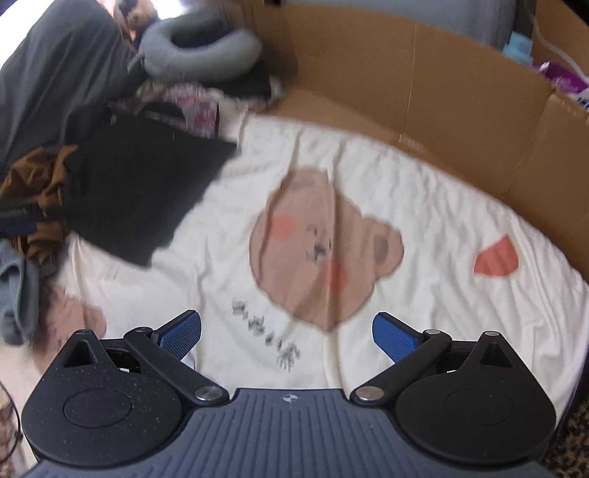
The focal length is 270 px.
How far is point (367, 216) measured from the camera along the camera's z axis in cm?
34.5

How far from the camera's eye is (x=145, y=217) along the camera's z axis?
385 mm

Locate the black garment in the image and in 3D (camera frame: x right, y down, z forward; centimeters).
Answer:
(144, 187), at (-25.0, -10.6, 39.9)

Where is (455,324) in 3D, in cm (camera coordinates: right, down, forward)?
(18.1, 8.2, 26.1)

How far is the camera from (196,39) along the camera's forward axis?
0.46 m

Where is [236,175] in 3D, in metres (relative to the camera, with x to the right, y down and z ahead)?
(-0.091, -0.119, 0.414)

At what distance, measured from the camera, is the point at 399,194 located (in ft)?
1.17

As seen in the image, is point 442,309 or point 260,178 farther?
point 260,178

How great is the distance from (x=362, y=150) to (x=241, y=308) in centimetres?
29.4

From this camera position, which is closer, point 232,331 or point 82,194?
point 232,331

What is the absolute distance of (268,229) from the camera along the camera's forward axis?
357 millimetres

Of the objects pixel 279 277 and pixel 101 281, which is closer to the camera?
pixel 279 277

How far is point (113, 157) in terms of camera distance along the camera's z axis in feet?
1.34

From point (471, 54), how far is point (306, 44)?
35.5 cm

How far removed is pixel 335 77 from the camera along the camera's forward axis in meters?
0.47

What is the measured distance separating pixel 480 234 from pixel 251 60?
543 mm

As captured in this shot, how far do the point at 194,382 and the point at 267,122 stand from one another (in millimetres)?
490

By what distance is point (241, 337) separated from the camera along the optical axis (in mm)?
292
